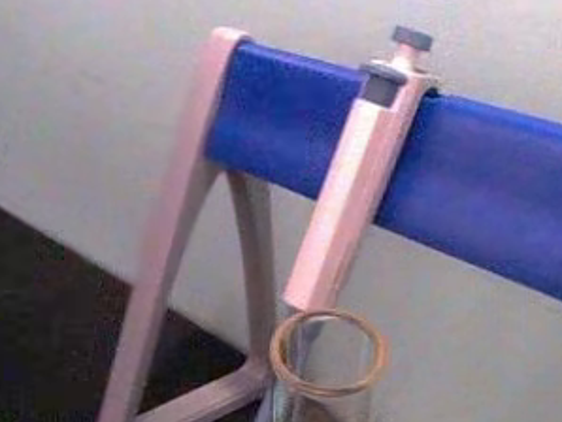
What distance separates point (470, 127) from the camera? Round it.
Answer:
Approx. 33 centimetres.
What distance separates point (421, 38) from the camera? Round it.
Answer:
Approx. 33 centimetres.
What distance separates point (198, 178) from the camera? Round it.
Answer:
Approx. 43 centimetres.
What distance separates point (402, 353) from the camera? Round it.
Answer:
Approx. 51 centimetres.
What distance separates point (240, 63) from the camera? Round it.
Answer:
Approx. 42 centimetres.
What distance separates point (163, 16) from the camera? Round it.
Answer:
Approx. 61 centimetres.
